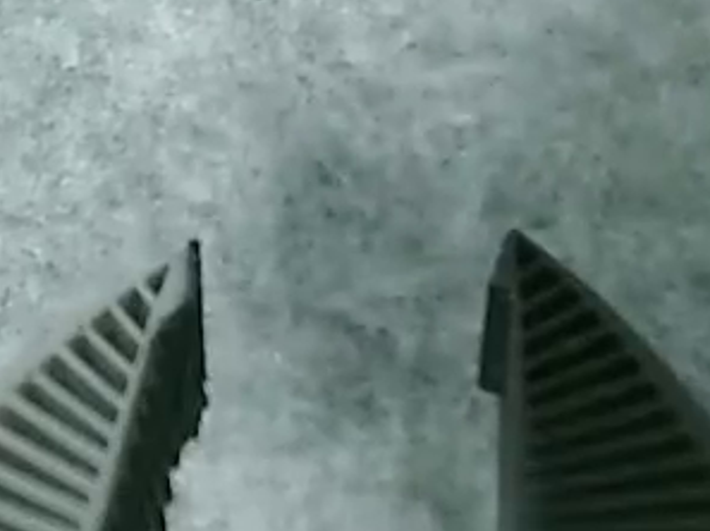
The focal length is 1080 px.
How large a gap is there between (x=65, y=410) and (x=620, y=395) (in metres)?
0.050

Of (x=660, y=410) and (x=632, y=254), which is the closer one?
(x=660, y=410)

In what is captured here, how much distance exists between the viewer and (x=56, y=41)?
133 mm

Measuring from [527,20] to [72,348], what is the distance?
6.4 cm

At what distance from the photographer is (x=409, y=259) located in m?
0.129

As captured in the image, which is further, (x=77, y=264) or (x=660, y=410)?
(x=77, y=264)

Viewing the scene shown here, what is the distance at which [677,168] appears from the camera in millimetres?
125

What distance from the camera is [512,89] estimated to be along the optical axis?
12.7cm

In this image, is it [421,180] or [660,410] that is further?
[421,180]

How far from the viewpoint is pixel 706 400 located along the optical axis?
0.415ft

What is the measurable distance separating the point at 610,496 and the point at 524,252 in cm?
3.4

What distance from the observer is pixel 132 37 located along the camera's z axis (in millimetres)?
132

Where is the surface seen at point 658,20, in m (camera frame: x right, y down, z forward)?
(0.035, -0.028, 0.125)

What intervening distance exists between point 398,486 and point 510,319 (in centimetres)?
3.0

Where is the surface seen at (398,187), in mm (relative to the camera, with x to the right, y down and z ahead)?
(5, -9, 129)

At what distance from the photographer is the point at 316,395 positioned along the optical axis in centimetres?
13.1

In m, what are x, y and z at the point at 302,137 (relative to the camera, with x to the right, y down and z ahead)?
(-0.006, -0.015, 0.130)

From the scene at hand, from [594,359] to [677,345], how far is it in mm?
25

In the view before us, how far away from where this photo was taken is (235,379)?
13.2cm

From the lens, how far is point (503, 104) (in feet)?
0.417
